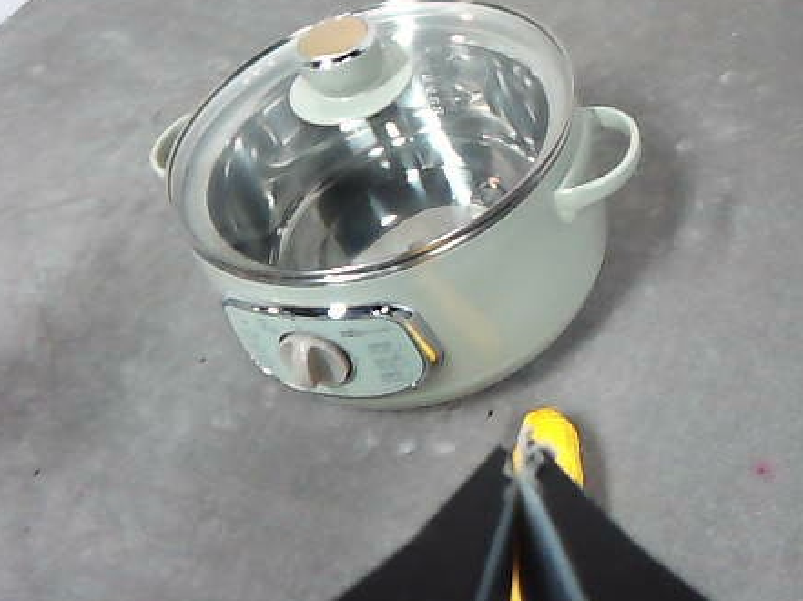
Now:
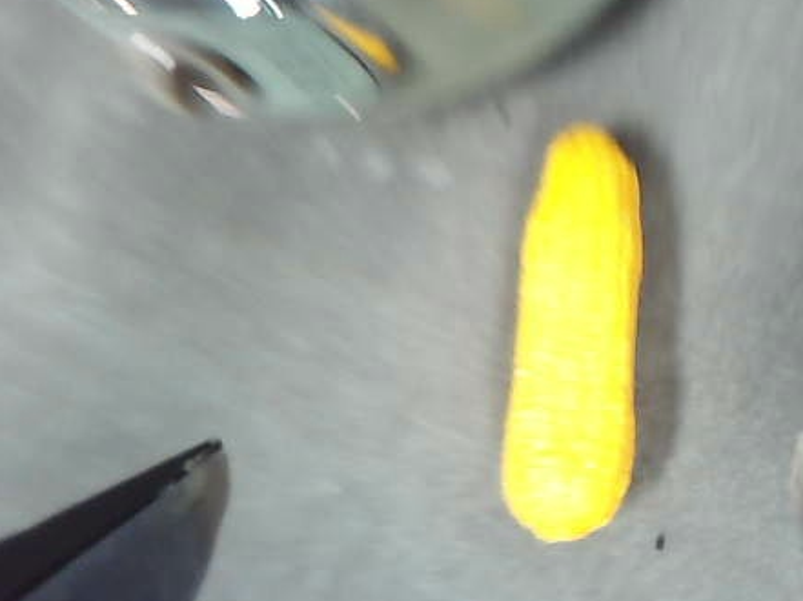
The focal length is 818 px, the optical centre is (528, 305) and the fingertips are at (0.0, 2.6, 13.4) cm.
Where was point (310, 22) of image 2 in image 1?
[396, 325]
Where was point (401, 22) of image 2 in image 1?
[442, 333]
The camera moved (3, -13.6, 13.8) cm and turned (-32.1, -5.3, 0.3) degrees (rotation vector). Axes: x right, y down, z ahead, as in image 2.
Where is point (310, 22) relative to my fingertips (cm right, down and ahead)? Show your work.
Same point in image 1: (396, 325)
Lens distortion: small
Corrected for the turn = (396, 325) rotated by (32.1, 5.3, -0.3) degrees = (459, -178)
Shift in y = -178 - 22 = -200 px
Pixels from centre = -178 - 305 = -483 px
Depth = (focal length * move down - pixels from centre * move ahead) / shift = (818 * (-13.6) - (-483) * 13.8) / (-200) = (-11124.8 - (-6665.4)) / (-200) = -4459.4 / (-200) = 22.3 cm
Right of the camera = (x - centre x) * depth / focal length = (310 - 528) * 22.3 / 818 = -5.9 cm
Down from the camera = (y - centre y) * depth / focal length = (22 - 305) * 22.3 / 818 = -7.7 cm
From the fingertips = (right, down, depth) - fingertips = (-5.9, -7.7, 22.3) - (0.0, 2.6, 13.4) = (-5.9, -10.3, 8.9) cm
Between the fingers? no
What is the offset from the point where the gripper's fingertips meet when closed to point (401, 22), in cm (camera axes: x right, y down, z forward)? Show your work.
Same point in image 1: (442, 333)
Lens distortion: small
Corrected for the turn = (442, 333) rotated by (32.1, 5.3, -0.3) degrees = (512, -169)
Shift in y = -169 - 22 = -191 px
Pixels from centre = -169 - 305 = -474 px
Depth = (focal length * move down - pixels from centre * move ahead) / shift = (818 * (-13.6) - (-474) * 13.8) / (-191) = (-11124.8 - (-6541.2)) / (-191) = -4583.6 / (-191) = 24.0 cm
Right of the camera = (x - centre x) * depth / focal length = (401 - 528) * 24.0 / 818 = -3.7 cm
Down from the camera = (y - centre y) * depth / focal length = (22 - 305) * 24.0 / 818 = -8.3 cm
From the fingertips = (right, down, depth) - fingertips = (-3.7, -8.3, 24.0) - (0.0, 2.6, 13.4) = (-3.7, -10.9, 10.6) cm
Between the fingers? no
